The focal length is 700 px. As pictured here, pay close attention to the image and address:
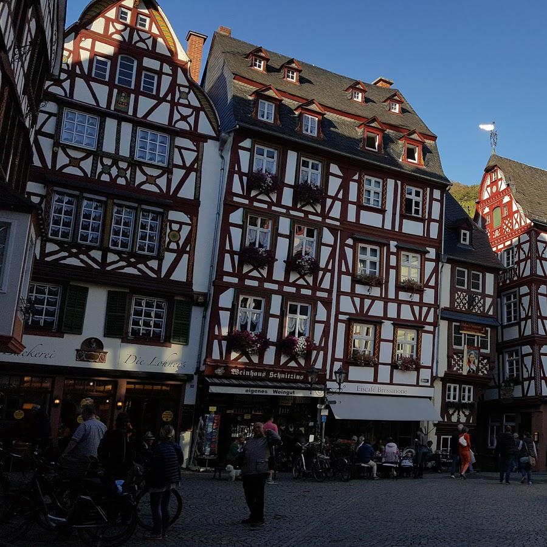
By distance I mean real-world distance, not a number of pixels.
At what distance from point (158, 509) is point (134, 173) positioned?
16.6 metres

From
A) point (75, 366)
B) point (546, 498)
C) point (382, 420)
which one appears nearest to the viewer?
point (546, 498)

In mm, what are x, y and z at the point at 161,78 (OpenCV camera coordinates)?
(-4186, -7310, 26172)

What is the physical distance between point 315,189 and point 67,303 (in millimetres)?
10878

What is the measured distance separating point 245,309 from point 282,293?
5.50ft

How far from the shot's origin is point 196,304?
25484 mm

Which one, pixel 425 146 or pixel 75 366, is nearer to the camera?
pixel 75 366

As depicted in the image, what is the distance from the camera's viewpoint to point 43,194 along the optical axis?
2328cm

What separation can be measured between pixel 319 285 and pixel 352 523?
52.7ft

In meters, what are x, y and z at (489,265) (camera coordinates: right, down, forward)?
(10.32, -0.39, 33.31)

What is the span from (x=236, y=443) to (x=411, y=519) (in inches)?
336

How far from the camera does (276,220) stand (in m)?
27.6

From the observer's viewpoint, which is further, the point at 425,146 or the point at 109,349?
the point at 425,146

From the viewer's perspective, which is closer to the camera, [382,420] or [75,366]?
[75,366]

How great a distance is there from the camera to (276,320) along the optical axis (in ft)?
88.9

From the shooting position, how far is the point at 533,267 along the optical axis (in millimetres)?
35625

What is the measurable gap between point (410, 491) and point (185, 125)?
15416mm

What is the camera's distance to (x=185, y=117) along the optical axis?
2642 centimetres

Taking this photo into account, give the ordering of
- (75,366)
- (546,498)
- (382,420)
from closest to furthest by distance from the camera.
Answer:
(546,498)
(75,366)
(382,420)

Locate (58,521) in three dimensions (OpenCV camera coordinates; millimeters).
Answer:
(-2909, 3352, 9414)

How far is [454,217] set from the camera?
35.7m

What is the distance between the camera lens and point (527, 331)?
35188mm

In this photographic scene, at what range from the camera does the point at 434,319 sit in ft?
101
